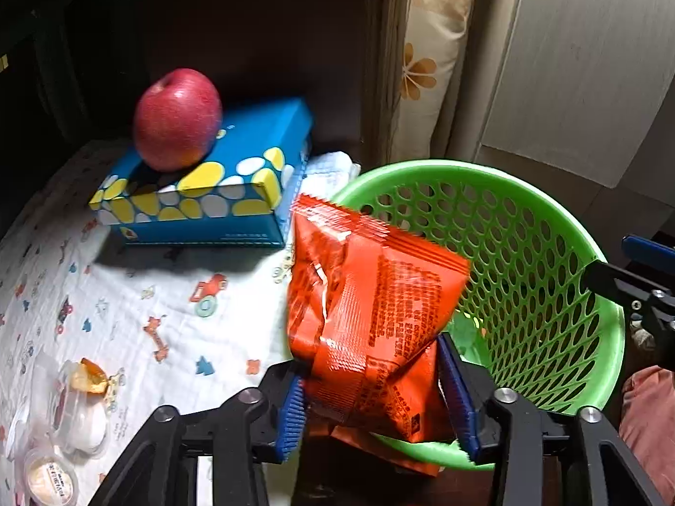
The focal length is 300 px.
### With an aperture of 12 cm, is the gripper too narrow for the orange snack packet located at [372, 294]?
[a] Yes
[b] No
b

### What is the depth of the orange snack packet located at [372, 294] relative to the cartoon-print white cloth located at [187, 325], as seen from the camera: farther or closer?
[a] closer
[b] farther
a

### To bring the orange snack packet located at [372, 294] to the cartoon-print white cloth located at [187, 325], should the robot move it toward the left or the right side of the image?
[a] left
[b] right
a

